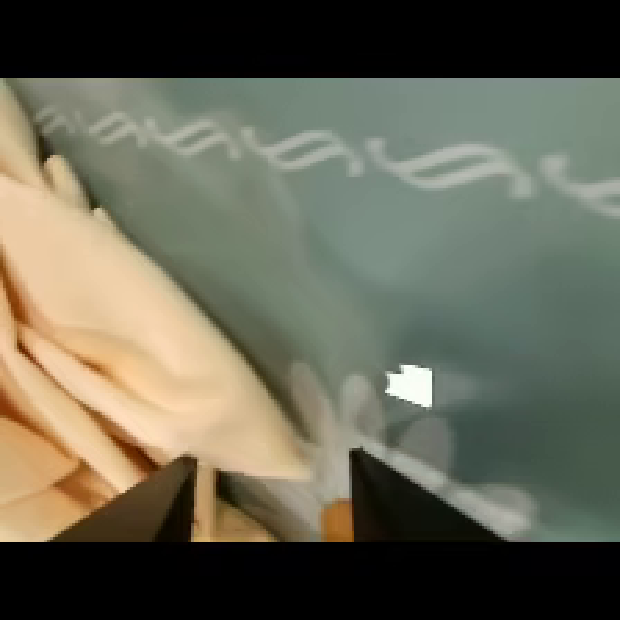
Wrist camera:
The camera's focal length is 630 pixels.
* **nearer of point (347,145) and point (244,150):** point (347,145)
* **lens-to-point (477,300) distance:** 13.3 cm
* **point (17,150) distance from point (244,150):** 9.0 cm
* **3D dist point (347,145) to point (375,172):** 0.9 cm
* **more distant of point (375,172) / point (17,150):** point (17,150)
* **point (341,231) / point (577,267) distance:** 5.3 cm
